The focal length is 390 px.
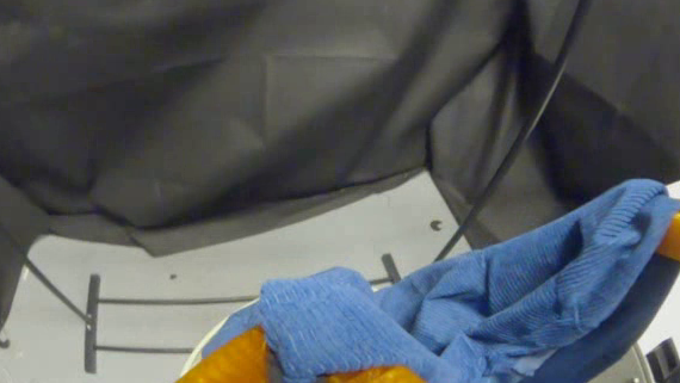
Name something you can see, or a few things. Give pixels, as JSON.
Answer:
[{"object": "blue ribbed garment", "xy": [488, 294]}]

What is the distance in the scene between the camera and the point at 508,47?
45.8cm

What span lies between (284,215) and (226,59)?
0.818ft

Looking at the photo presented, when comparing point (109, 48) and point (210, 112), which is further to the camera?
point (210, 112)

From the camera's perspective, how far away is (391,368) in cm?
11.1

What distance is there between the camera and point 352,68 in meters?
0.428

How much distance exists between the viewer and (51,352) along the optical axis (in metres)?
0.352

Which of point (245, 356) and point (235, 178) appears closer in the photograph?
point (245, 356)

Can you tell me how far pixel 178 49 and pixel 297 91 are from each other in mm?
148

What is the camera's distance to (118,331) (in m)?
0.393

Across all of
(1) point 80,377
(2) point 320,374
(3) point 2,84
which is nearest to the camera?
(2) point 320,374

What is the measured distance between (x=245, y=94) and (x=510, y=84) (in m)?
0.359

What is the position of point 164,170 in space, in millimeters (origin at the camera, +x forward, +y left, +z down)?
(438, 218, -25)

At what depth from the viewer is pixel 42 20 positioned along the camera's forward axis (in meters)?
0.251

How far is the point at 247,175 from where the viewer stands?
477mm

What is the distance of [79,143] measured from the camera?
38.0 centimetres

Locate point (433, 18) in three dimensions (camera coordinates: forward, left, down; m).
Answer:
(0.413, -0.121, -0.234)

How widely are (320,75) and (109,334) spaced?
0.453 m
